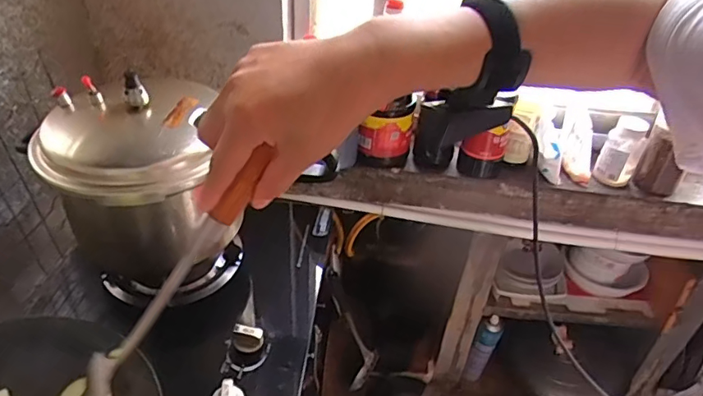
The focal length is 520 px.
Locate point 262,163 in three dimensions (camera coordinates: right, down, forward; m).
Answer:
(-0.062, -0.024, 0.361)

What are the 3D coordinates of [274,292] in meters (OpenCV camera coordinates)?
(-0.176, 0.217, 1.184)

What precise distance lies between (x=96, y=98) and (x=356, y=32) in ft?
1.531

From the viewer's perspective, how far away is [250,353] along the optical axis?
2.284 feet

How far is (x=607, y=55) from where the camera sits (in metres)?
0.358

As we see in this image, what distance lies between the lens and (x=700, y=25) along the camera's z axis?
32.1 centimetres

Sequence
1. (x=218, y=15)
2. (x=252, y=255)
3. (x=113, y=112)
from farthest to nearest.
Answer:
(x=252, y=255), (x=218, y=15), (x=113, y=112)

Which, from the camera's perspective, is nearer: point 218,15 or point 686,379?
point 218,15

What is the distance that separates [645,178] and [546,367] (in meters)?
0.718

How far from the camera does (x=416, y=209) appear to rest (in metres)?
1.018

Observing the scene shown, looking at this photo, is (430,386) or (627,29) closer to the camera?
(627,29)

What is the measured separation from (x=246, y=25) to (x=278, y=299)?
1.990 ft

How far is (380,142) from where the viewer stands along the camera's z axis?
3.059 ft

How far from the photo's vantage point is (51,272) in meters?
0.867

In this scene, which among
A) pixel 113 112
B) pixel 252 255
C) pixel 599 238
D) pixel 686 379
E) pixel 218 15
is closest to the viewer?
pixel 113 112

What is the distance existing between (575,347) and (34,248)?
128.3cm

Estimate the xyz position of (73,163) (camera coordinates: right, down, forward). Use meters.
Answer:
(-0.323, -0.040, 0.600)

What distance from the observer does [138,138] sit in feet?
2.221

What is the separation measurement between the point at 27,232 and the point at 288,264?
52.8 centimetres

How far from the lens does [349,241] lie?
3.642 ft

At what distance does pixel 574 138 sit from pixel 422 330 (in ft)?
2.331

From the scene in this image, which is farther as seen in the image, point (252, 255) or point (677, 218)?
point (252, 255)

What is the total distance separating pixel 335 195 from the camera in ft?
3.318
